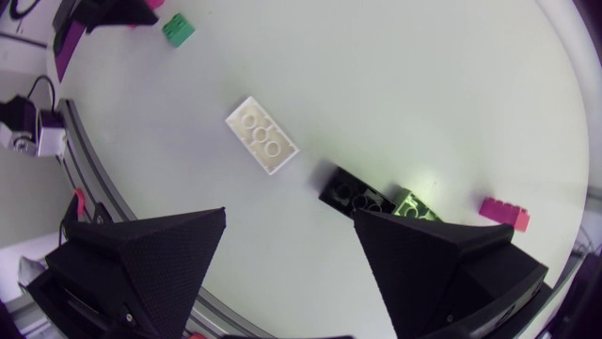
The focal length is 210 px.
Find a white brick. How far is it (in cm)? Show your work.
Position in the image: (261, 135)
Endpoints: (236, 107), (285, 163)
Size in the image = √((285 - 236)² + (163 - 107)²) = 74 px
Actual size ≈ 7.2 cm
Distance = focal length · actual size / size in the image = 210 · 7.2 / 74 = 20.4 cm
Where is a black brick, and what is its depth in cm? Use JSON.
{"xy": [357, 196], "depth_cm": 17.0}
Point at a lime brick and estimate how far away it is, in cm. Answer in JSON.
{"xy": [413, 204], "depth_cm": 16.5}
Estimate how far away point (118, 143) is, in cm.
22.7
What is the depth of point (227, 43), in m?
0.201
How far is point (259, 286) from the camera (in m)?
0.207
